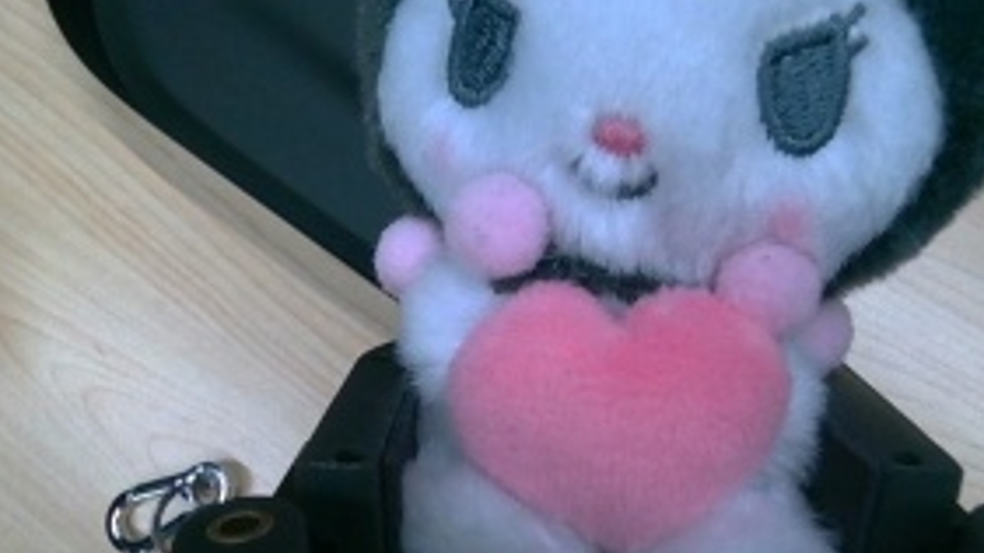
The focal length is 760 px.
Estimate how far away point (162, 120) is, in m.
0.272
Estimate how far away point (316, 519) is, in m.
0.076
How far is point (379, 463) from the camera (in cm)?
7.6
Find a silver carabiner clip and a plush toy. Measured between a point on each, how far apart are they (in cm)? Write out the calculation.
Silver carabiner clip: pixel (201, 484), depth ≈ 26.0 cm
Plush toy: pixel (663, 222), depth ≈ 8.0 cm
Gap across the image ≈ 13.8 cm
Depth gap = 26.0 - 8.0 = 18.0 cm
Total distance = √(gap across the image² + depth gap²) = √(13.8² + 18.0²) = 22.7 cm
